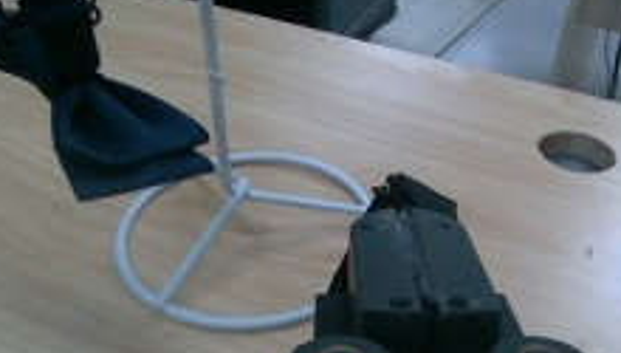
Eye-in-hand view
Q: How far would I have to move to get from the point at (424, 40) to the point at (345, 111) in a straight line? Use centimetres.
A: About 175.2 cm, straight-line.
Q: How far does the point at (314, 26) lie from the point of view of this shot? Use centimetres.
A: It's roughly 161.8 cm from the lens.
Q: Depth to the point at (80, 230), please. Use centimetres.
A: Roughly 32.8 cm.
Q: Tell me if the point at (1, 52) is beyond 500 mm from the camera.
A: no
